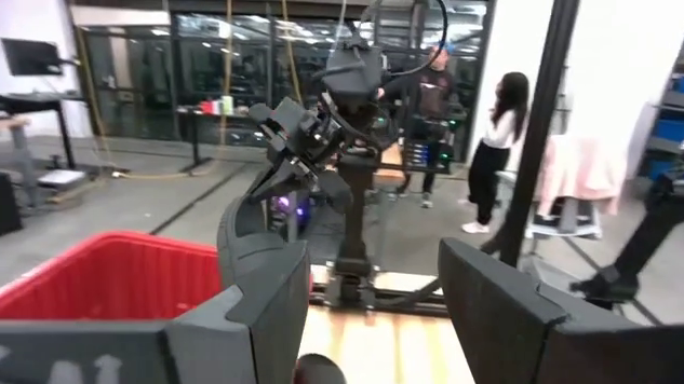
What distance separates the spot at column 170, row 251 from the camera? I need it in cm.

Approximately 70.1 cm.

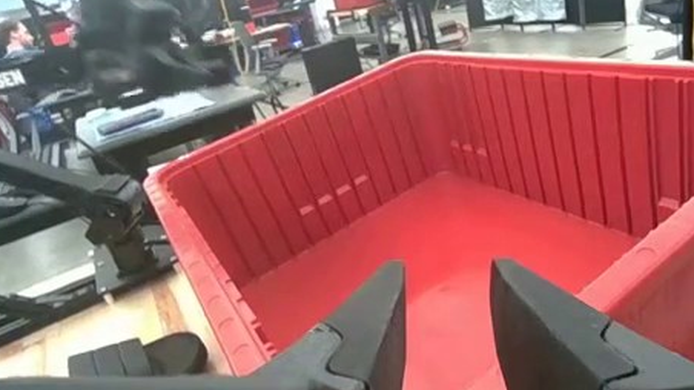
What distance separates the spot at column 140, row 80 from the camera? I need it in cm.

Approximately 64.5 cm.

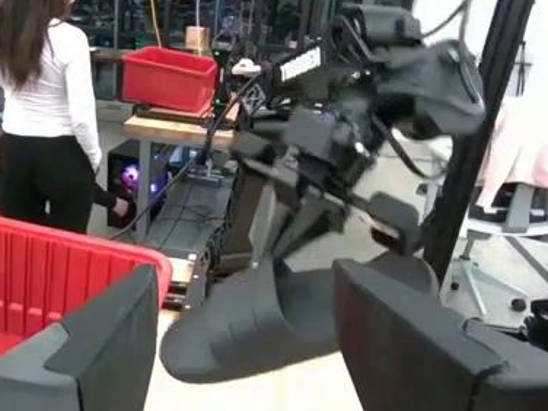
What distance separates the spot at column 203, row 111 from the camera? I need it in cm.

Approximately 237.9 cm.

